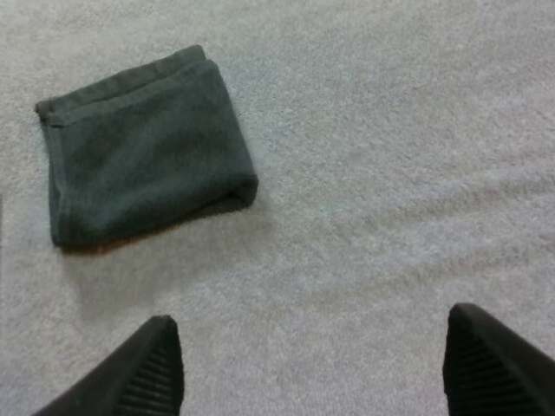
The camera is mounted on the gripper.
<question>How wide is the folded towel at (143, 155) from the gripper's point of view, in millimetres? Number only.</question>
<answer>143</answer>
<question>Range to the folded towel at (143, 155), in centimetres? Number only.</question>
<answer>39.3</answer>
